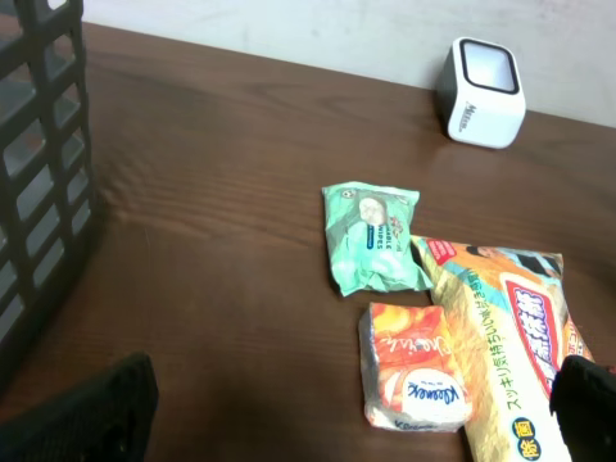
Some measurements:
Is the label at pixel [442, 249] inside 50 centimeters of the manipulator's finger tips? (yes/no)
=> yes
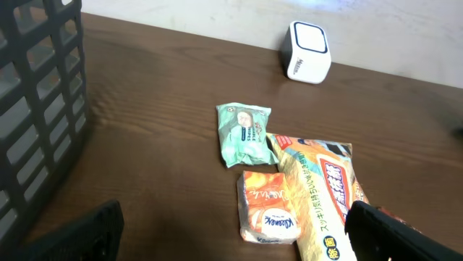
Is the green pack at pixel [243, 119] inside 50 centimeters of the manipulator's finger tips? (yes/no)
=> yes
